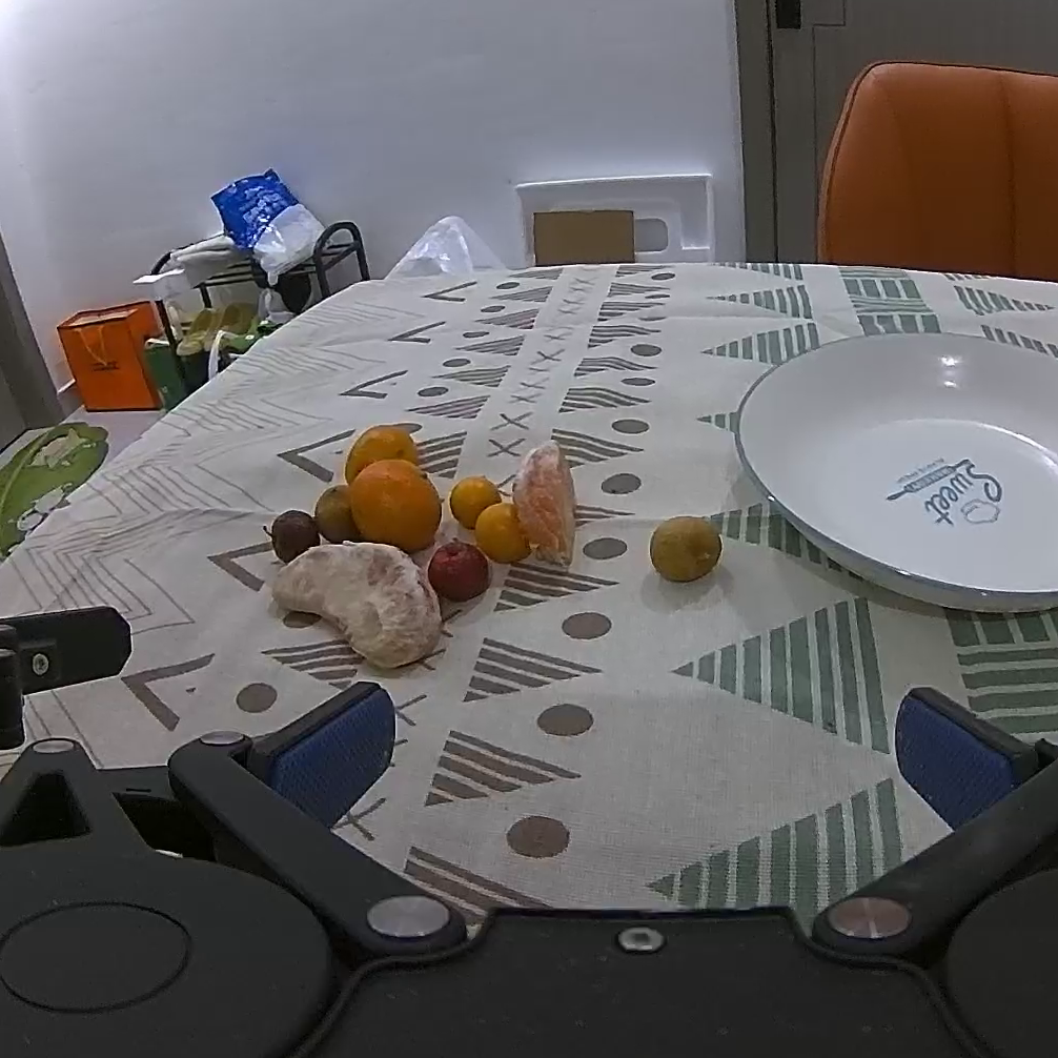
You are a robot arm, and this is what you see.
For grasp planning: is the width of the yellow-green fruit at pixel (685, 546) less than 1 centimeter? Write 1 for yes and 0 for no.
0
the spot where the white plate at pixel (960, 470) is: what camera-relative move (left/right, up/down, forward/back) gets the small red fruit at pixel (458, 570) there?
right 22.5 centimeters; up 4.3 centimeters; forward 4.2 centimeters
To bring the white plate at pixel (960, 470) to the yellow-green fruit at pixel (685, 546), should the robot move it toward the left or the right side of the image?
left
